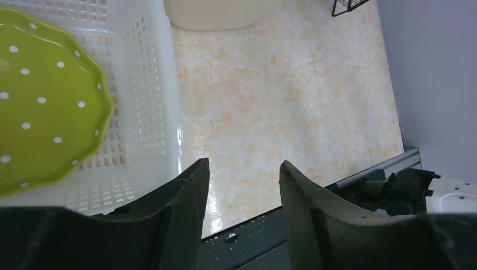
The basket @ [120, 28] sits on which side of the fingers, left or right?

Left, I think.

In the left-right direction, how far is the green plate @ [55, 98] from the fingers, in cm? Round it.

It comes to 22 centimeters left.

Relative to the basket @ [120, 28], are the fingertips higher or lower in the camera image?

The fingertips are lower in the camera image.

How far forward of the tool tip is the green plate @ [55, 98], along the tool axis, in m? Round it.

Looks like 0.13 meters.

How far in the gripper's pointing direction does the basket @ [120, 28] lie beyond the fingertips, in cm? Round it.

Approx. 23 centimeters.

